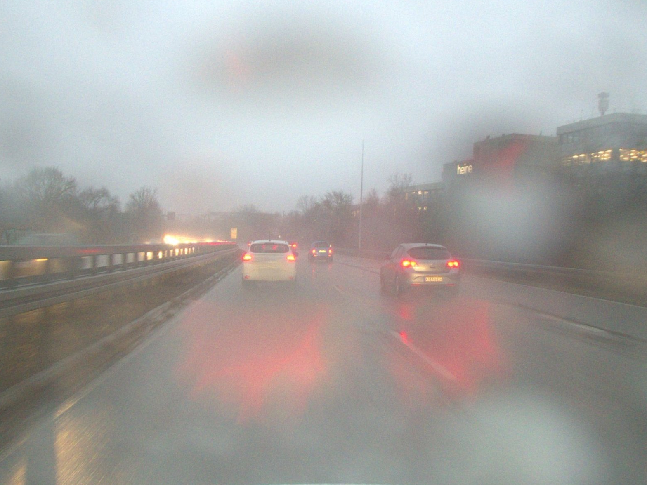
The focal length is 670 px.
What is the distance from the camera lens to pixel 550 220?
31943 mm

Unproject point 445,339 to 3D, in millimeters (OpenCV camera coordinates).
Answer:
(3255, 2464, 17879)

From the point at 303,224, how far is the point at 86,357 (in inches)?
471

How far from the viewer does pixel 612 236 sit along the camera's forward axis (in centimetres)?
2548

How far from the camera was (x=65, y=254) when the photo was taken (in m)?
10.7

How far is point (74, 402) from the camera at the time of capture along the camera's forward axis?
6.41 metres

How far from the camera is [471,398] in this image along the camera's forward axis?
6816 mm

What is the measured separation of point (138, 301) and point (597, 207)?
21.3 m

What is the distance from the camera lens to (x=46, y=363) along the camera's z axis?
25.5 feet

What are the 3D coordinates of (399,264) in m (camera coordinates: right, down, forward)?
(2.05, 0.55, 18.01)

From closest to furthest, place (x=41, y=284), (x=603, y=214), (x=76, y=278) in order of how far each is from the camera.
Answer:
(x=41, y=284) < (x=76, y=278) < (x=603, y=214)

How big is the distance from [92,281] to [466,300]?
10126 millimetres

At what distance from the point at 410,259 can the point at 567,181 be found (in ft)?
46.0

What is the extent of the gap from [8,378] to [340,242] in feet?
137

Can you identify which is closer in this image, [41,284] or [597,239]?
[41,284]

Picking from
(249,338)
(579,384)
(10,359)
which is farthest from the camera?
(249,338)

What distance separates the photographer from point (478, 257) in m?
17.7

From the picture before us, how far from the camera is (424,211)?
58.9ft

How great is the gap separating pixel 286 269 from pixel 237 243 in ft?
5.35

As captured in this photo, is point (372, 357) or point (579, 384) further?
point (372, 357)

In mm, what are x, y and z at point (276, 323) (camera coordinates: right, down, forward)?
(-1391, 2288, 19575)

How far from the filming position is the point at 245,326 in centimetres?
1944

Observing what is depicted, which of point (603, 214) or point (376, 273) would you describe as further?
point (603, 214)
